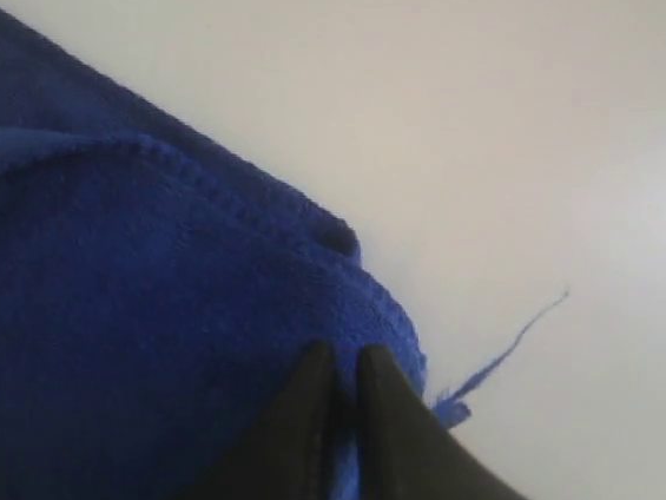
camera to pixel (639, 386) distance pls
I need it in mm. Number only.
168
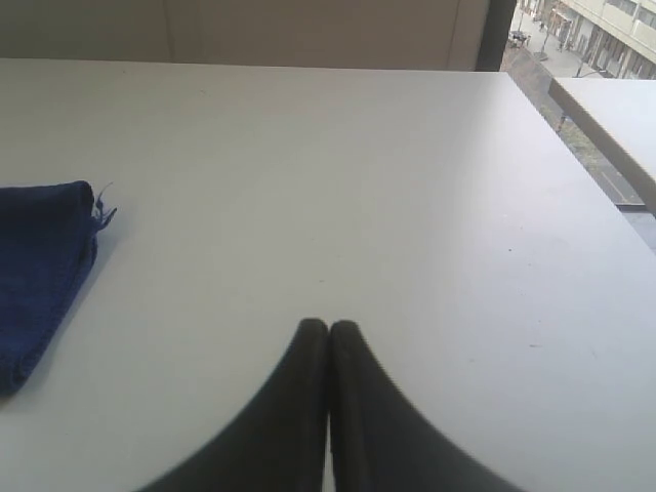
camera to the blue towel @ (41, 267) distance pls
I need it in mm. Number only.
353
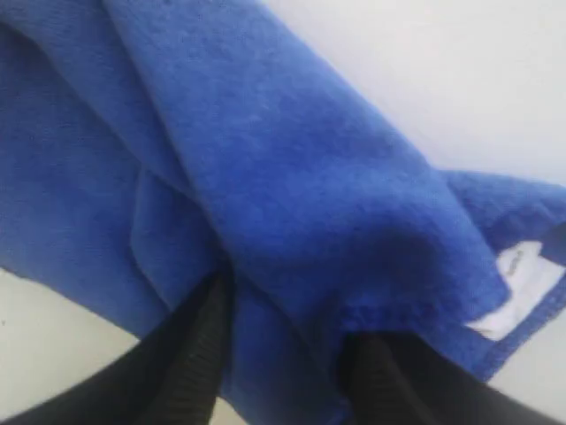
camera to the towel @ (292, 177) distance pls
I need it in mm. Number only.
103
